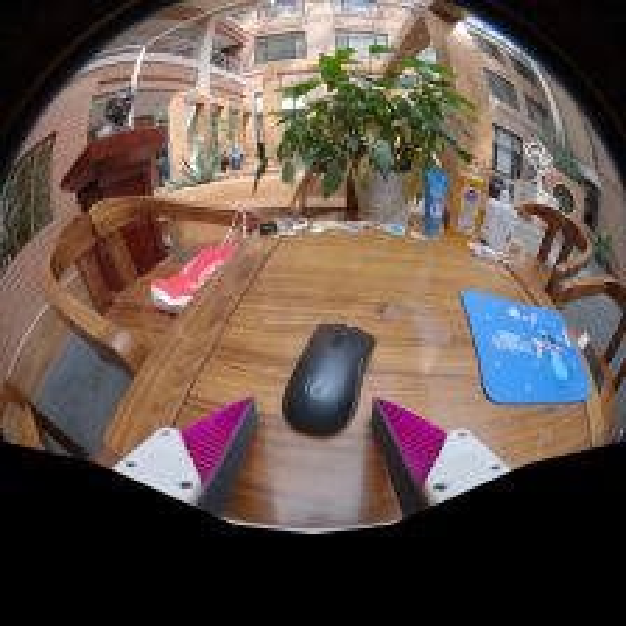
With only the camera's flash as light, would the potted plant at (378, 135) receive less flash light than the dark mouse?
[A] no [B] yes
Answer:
[B]
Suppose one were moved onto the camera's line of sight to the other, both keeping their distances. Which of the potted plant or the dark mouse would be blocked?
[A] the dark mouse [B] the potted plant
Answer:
[B]
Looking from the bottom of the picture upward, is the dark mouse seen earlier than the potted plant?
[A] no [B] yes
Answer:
[B]
